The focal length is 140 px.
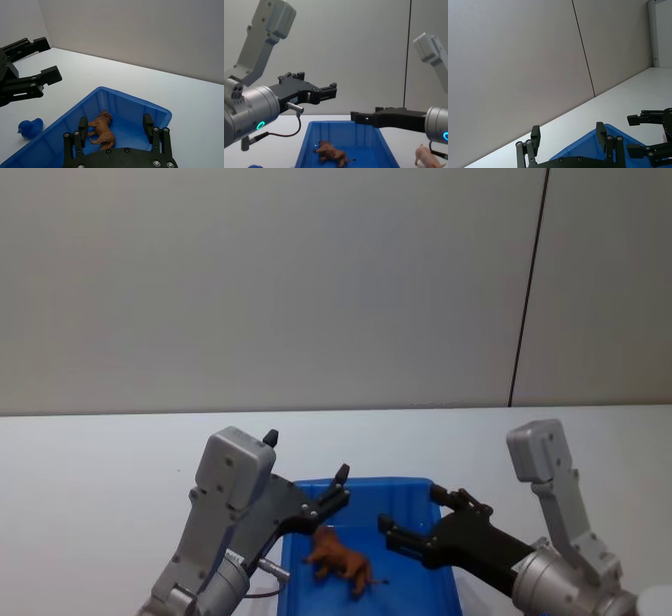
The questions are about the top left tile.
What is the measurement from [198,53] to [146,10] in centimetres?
20.2

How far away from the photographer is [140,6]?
43.3cm

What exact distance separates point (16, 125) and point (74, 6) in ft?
1.652

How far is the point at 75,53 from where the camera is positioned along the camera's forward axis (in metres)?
0.720

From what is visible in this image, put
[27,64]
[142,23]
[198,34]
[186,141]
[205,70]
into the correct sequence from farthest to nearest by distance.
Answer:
[27,64] > [142,23] > [205,70] > [198,34] > [186,141]

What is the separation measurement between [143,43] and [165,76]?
14.2 cm

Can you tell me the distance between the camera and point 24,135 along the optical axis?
1.007ft

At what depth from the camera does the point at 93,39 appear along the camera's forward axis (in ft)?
2.051

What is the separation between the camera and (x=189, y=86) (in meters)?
0.406

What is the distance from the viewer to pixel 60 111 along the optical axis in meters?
0.398

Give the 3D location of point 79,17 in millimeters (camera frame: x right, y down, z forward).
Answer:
(-140, -293, 604)

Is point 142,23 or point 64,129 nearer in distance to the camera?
point 64,129

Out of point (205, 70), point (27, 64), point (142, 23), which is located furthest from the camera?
point (27, 64)

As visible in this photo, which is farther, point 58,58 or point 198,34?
point 58,58

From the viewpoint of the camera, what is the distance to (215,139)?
271 mm

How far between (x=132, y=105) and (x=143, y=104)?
2.6cm

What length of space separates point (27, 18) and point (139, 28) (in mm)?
589

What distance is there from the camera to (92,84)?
48.1 centimetres

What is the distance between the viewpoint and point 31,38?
743 mm

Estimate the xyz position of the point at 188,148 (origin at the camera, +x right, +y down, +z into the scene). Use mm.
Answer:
(148, 124, 263)

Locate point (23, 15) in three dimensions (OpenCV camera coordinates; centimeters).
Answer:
(-43.6, -34.4, 68.0)

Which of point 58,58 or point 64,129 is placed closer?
point 64,129

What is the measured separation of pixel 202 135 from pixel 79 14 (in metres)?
0.608
